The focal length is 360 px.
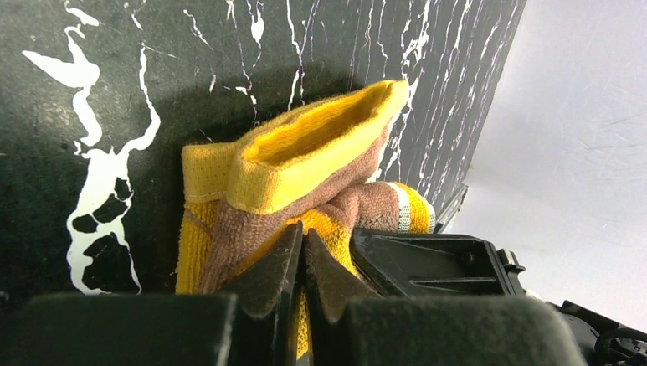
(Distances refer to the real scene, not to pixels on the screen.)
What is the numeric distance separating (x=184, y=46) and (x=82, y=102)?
0.029 m

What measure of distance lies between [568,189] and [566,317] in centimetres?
53.1

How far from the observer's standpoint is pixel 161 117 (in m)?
0.093

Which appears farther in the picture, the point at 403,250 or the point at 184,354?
the point at 403,250

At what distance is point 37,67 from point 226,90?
0.166ft

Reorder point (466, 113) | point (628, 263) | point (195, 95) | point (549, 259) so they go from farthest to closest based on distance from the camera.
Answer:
1. point (549, 259)
2. point (628, 263)
3. point (466, 113)
4. point (195, 95)

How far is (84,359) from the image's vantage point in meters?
0.029

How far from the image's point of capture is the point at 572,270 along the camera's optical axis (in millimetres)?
745

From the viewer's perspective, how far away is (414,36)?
0.754 ft

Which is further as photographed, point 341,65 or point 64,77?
point 341,65

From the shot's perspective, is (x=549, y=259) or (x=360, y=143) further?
(x=549, y=259)

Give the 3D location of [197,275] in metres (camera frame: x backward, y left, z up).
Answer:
(-0.110, 0.039, -0.029)

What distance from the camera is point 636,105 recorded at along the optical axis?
61.7cm

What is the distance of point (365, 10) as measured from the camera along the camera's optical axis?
0.165 metres

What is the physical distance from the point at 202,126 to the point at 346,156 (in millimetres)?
50

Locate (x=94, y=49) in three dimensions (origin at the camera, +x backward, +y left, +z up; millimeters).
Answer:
(-73, 48, 28)

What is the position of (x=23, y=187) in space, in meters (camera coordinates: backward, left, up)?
(-0.070, 0.061, -0.001)

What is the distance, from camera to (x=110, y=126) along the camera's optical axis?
3.22 inches

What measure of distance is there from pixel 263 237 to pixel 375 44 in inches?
4.90

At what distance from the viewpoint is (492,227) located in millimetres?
803

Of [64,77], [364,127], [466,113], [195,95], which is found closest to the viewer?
[64,77]

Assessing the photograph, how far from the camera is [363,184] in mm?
179

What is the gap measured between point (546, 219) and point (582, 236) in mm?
66
